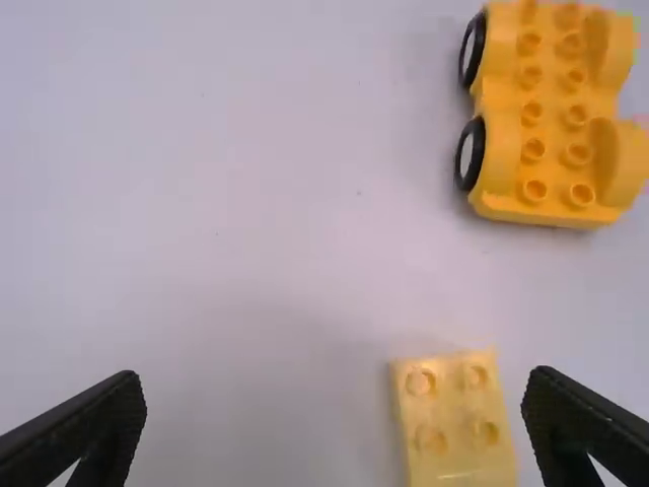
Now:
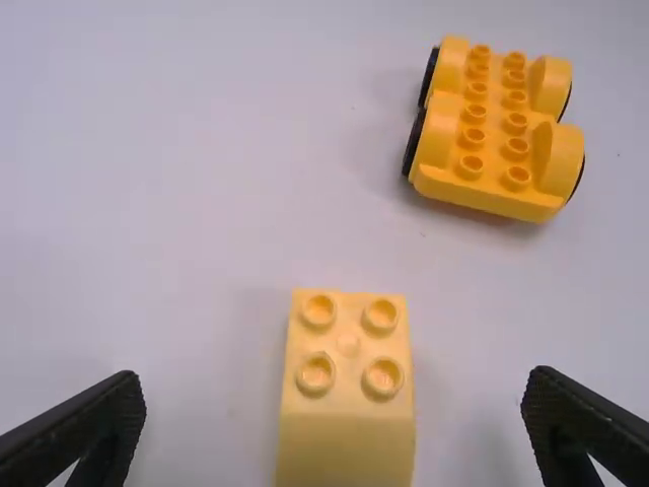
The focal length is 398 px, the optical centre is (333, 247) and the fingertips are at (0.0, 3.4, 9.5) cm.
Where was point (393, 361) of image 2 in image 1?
[493, 424]
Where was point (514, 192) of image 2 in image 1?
[577, 211]
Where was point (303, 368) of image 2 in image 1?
[419, 437]
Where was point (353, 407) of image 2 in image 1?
[466, 465]
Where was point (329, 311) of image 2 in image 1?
[428, 380]
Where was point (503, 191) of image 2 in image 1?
[566, 212]
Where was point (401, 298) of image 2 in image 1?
[489, 358]
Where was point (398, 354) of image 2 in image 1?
[493, 413]
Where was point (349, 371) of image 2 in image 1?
[457, 435]
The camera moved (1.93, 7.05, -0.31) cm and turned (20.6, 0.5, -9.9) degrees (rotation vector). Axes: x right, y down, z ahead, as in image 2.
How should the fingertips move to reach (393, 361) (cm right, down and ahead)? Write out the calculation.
Same point in image 1: (493, 424)
Lens distortion: small
Corrected for the turn = (493, 424) rotated by (-20.6, -0.5, 9.9) degrees = (479, 674)
Disparity in y = 674 − 361 = 313 px
Pixels from centre = 674 − 247 = 427 px
Depth = (focal length × move down − pixels from centre × move ahead) / disparity = (398 × 7.05 − 427 × (-0.31)) / 313 = (2805.9 − (-132.37)) / 313 = 2938.27 / 313 = 9.4 cm
Right of the camera = (x − centre x) × depth / focal length = (393 − 333) × 9.4 / 398 = 1.4 cm
Down from the camera = (y − centre y) × depth / focal length = (361 − 247) × 9.4 / 398 = 2.7 cm
Offset = (right, down, depth) − fingertips = (1.4, 2.7, 9.4) − (0.0, 3.4, 9.5) = (1.4, -0.7, -0.1) cm
Between the fingers? yes
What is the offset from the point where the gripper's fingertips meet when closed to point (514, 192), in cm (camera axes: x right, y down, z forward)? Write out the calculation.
Same point in image 1: (577, 211)
Lens distortion: small
Corrected for the turn = (577, 211) rotated by (-20.6, -0.5, 9.9) degrees = (575, 401)
Disparity in y = 401 − 192 = 209 px
Pixels from centre = 401 − 247 = 154 px
Depth = (focal length × move down − pixels from centre × move ahead) / disparity = (398 × 7.05 − 154 × (-0.31)) / 209 = (2805.9 − (-47.74)) / 209 = 2853.64 / 209 = 13.7 cm
Right of the camera = (x − centre x) × depth / focal length = (514 − 333) × 13.7 / 398 = 6.2 cm
Down from the camera = (y − centre y) × depth / focal length = (192 − 247) × 13.7 / 398 = -1.9 cm
Offset = (right, down, depth) − fingertips = (6.2, -1.9, 13.7) − (0.0, 3.4, 9.5) = (6.2, -5.3, 4.2) cm
Between the fingers? no
